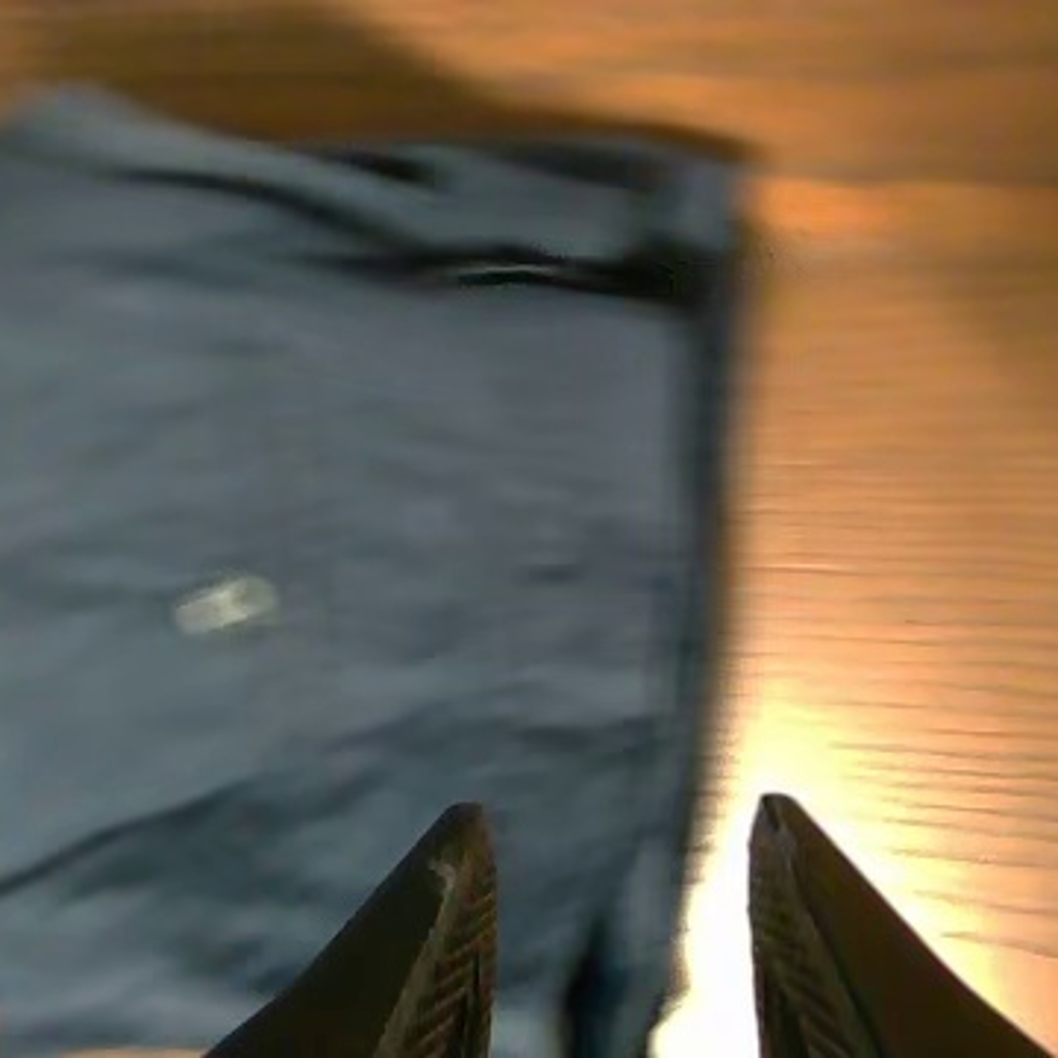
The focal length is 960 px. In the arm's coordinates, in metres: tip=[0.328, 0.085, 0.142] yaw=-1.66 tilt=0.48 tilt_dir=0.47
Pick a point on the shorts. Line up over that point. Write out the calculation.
Shorts: at (274, 530)
Going straight down, the gripper lands at: (779, 646)
Offset right in the picture ≈ -0.149 m
Offset up in the picture ≈ 0.029 m
Picture right, in the arm's axes = (cos(yaw), sin(yaw)) = (cos(-1.66), sin(-1.66)) = (-0.089, -0.996)
Picture up, in the arm's axes = (-sin(yaw), cos(yaw)) = (0.996, -0.089)
Move = offset right * picture right + offset up * picture up = -0.149 * (-0.089, -0.996) + 0.029 * (0.996, -0.089) = (0.042, 0.146) m
New position = tip + move = (0.328, 0.085) + (0.042, 0.146) = (0.370, 0.231) m
Length of the move = sqrt(0.042^2 + 0.146^2) = 0.152 m
Lined up before the move (within 0.02 m)? 0.152 >= 0.02, so no
